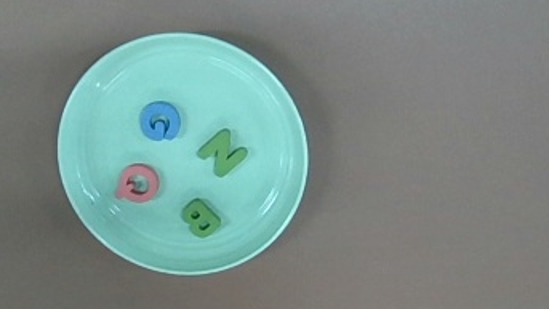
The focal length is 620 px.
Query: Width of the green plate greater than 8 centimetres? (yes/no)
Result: Yes.
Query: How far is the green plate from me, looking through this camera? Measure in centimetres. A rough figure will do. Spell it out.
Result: Fifty-one centimetres.
